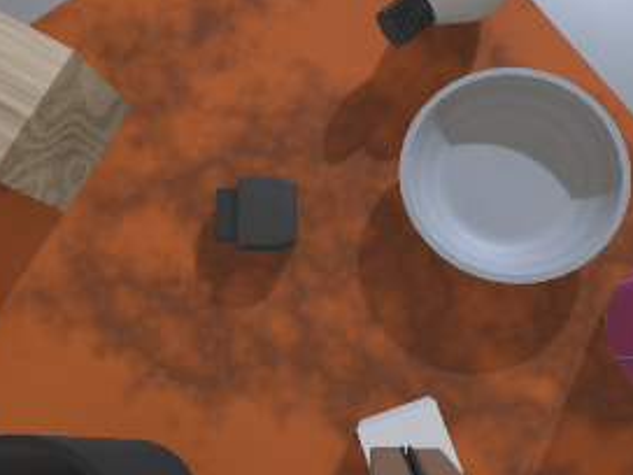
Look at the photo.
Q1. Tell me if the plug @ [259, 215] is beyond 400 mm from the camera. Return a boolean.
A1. false

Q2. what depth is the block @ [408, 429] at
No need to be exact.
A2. 206 mm

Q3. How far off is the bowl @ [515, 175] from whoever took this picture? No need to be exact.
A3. 245 mm

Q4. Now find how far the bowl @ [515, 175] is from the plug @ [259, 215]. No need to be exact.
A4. 100 mm

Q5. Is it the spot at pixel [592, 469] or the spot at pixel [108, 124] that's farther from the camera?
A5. the spot at pixel [108, 124]

